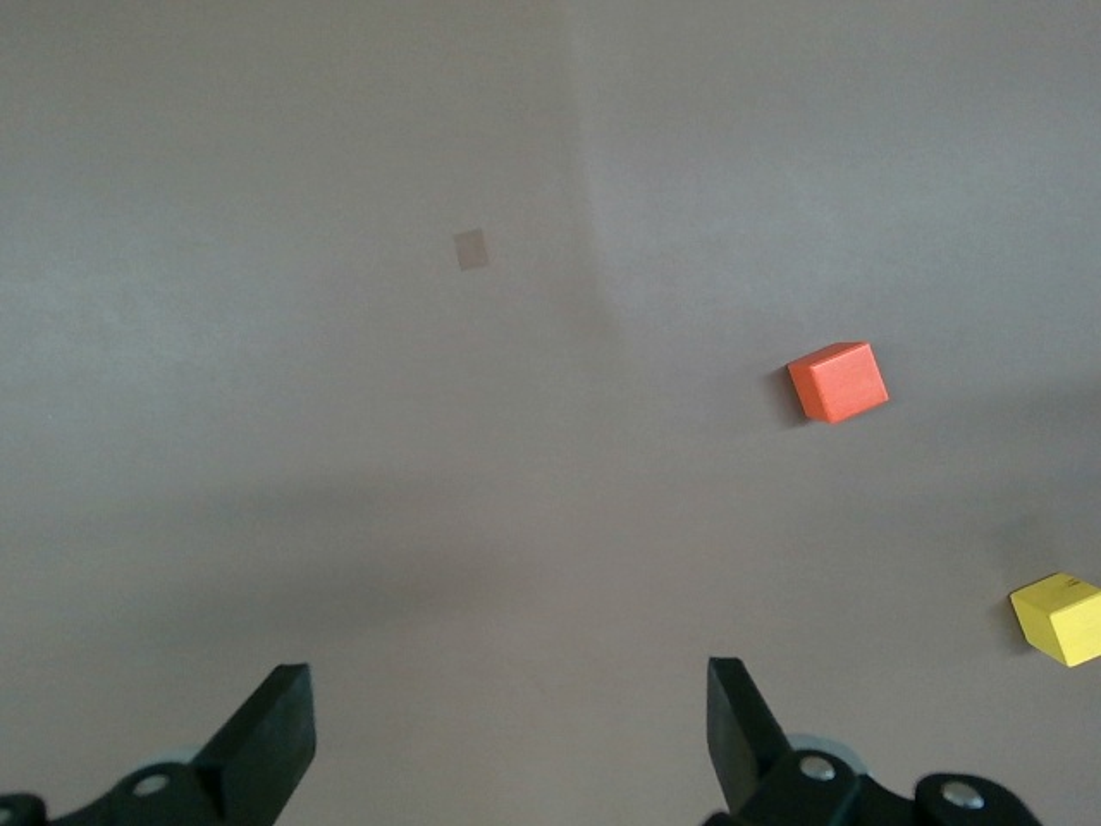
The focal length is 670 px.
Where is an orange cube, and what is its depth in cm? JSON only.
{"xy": [840, 381], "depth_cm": 50.4}
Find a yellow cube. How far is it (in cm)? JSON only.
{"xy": [1055, 620], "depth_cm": 52.8}
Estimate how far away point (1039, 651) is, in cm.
57.6
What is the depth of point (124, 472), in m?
0.545
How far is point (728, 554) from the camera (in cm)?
56.2
